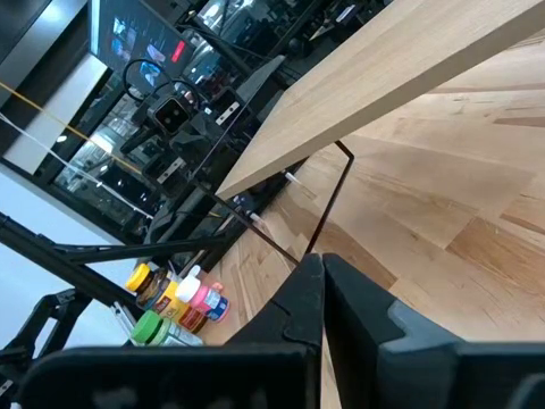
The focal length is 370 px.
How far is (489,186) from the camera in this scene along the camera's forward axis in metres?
0.306

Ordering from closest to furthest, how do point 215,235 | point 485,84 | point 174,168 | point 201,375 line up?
point 201,375, point 485,84, point 174,168, point 215,235

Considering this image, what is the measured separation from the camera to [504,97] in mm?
365

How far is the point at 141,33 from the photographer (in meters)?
1.210

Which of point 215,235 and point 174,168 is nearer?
point 174,168

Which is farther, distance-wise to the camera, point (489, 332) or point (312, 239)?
point (312, 239)

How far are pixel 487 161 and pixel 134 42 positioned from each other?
1.230 m

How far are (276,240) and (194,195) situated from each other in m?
0.671

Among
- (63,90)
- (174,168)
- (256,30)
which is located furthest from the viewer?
(256,30)

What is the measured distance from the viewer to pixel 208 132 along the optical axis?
549 millimetres

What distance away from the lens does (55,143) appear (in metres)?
2.906

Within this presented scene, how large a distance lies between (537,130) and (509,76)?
0.354ft

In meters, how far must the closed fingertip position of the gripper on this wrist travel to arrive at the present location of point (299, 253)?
0.398

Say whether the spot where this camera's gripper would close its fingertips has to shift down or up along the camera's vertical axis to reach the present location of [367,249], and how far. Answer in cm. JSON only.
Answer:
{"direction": "down", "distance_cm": 2.8}

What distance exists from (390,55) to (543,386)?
26.4 cm

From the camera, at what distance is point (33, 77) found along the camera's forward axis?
9.308 feet

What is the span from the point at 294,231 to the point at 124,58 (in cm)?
107.7

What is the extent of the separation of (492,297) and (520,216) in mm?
68

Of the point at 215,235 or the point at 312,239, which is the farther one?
the point at 215,235

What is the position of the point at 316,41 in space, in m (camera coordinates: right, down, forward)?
(0.370, -1.370, 3.093)

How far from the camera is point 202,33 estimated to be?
1412mm

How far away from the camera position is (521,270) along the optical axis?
23.7 centimetres

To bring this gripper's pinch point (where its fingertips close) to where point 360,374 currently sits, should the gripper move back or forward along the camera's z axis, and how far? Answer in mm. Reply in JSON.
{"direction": "back", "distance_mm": 40}

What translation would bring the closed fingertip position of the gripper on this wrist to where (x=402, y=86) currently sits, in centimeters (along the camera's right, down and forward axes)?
(5.9, -8.7, 10.3)

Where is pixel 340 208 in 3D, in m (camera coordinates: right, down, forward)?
(0.091, 0.005, 0.493)

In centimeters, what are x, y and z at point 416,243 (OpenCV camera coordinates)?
(13.2, 3.6, 33.4)

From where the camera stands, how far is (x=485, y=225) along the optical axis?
0.931 ft
